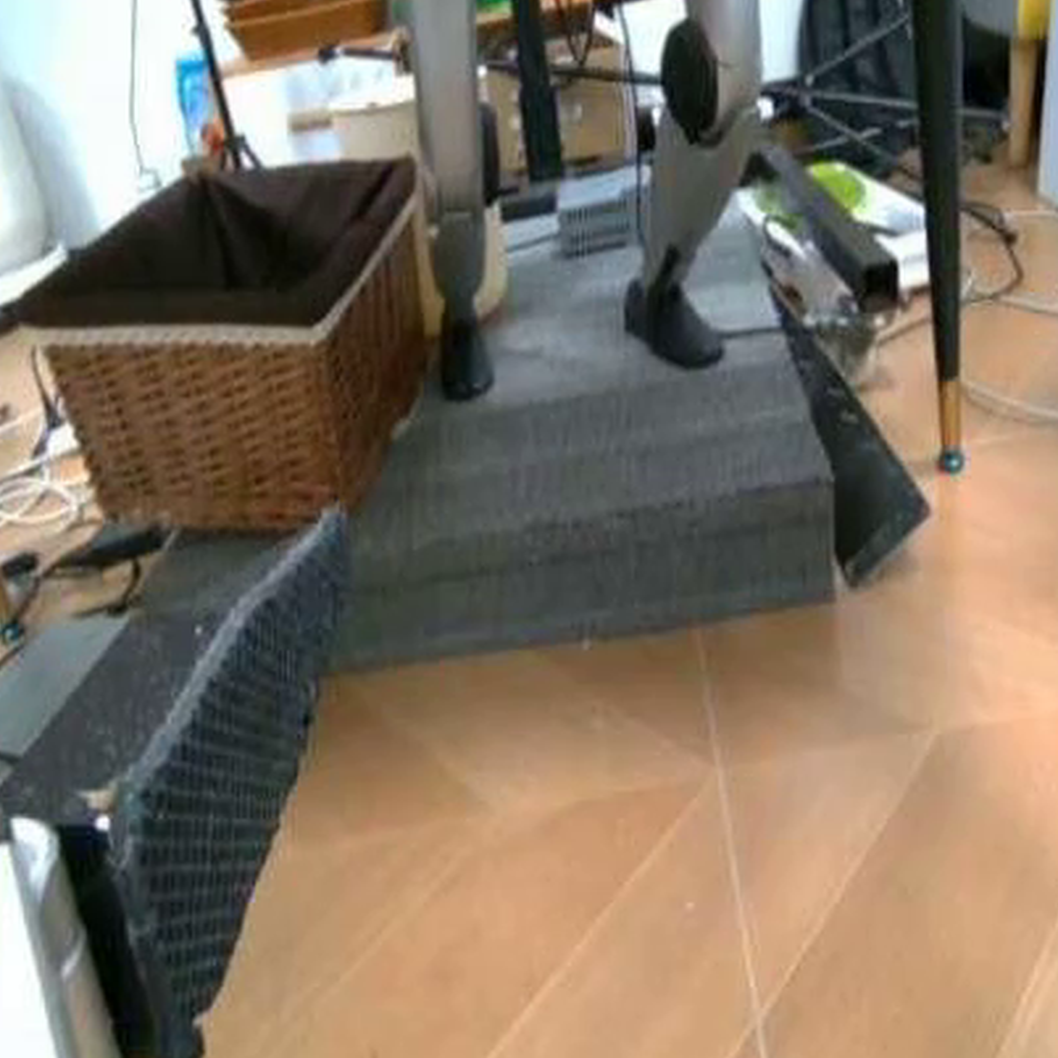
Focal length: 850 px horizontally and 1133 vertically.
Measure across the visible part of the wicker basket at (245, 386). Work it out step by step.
Actual size ≈ 42.9 cm
Opposite edges: (82, 444), (420, 324)
Apparent size = √((420 − 82)² + (444 − 324)²) = 359 px
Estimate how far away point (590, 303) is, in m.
1.359
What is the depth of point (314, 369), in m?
0.891
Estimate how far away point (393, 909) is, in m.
0.726
